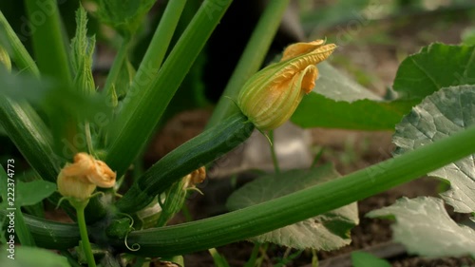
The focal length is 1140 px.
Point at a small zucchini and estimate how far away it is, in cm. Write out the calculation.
Pixel: (186, 161)
Endpoints: (117, 206), (248, 120)
Apparent span = √((248 - 117)² + (206 - 120)²) = 157 px
Real span ≈ 13.9 cm
Distance from the camera = focal length · real span / apparent span = 1140 · 13.9 / 157 = 100.9 cm
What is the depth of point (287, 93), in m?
0.961
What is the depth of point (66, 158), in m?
0.958
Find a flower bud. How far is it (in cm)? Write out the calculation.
Pixel: (282, 85)
Endpoints: (249, 119), (324, 41)
Apparent span = √((324 - 249)² + (119 - 41)²) = 108 px
Real span ≈ 9.2 cm
Distance from the camera = focal length · real span / apparent span = 1140 · 9.2 / 108 = 97.1 cm
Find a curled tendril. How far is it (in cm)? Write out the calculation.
Pixel: (126, 236)
Endpoints: (125, 213), (133, 250)
Apparent span = √((133 - 125)² + (250 - 213)²) = 38 px
Real span ≈ 3.3 cm
Distance from the camera = focal length · real span / apparent span = 1140 · 3.3 / 38 = 99.0 cm
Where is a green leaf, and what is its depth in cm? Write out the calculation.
Pixel: (305, 229)
Endpoints: (242, 186), (349, 232)
Apparent span = √((349 - 242)² + (232 - 186)²) = 116 px
Real span ≈ 11.1 cm
Distance from the camera = focal length · real span / apparent span = 1140 · 11.1 / 116 = 109.1 cm
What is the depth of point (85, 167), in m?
0.873
